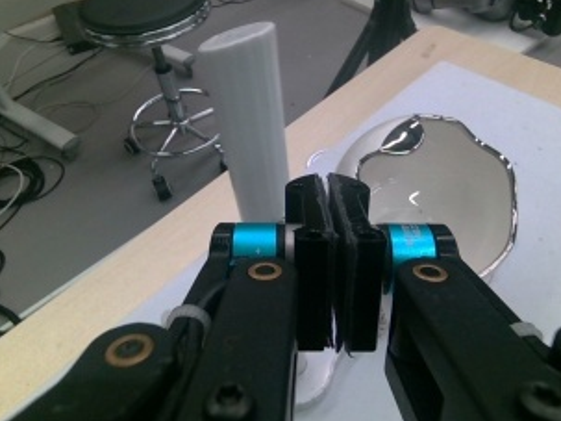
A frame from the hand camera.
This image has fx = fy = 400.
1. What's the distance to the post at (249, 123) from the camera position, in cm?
roughly 11.4 cm
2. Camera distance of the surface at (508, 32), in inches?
roughly 65.1 in
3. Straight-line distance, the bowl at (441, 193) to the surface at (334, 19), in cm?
roughly 171.6 cm
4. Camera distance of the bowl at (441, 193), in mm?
roughly 328 mm
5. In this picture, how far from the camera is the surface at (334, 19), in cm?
roughly 181.1 cm
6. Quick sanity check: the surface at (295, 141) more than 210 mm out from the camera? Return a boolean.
true
